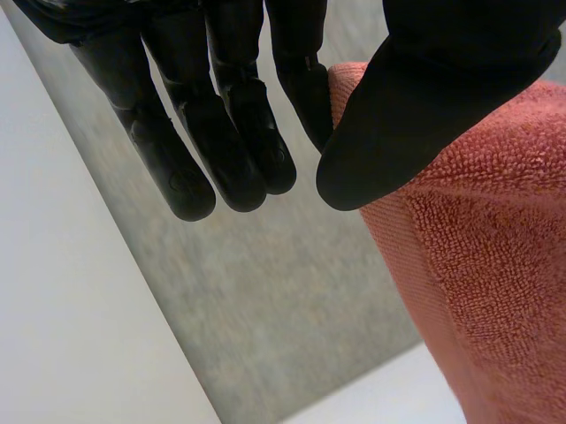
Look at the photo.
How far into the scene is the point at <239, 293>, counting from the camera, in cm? The distance between the lens and the point at <239, 293> is 68.5 centimeters.
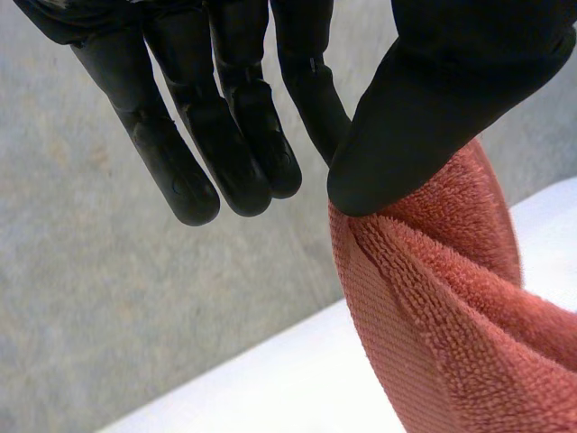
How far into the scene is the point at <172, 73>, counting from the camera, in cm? The distance between the lens and the point at <172, 73> is 12.3 centimeters.
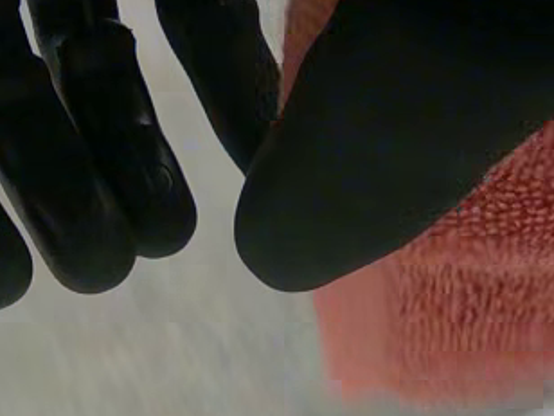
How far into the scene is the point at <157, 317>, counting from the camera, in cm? The distance between the lens and the point at <157, 317> is 59.3 centimeters.
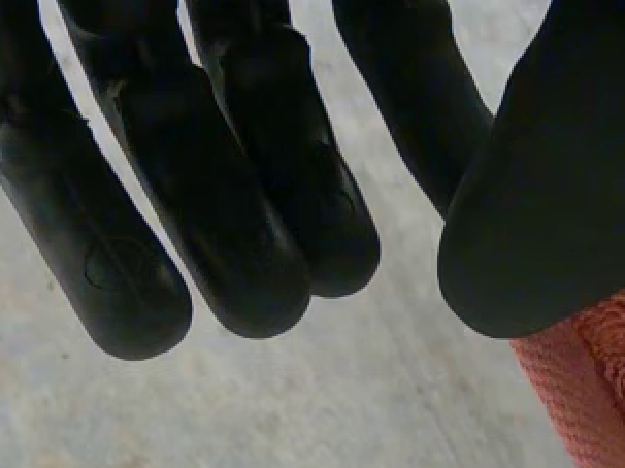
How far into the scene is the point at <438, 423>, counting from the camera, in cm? The distance between the lens and the point at <438, 423> is 65.5 centimeters.
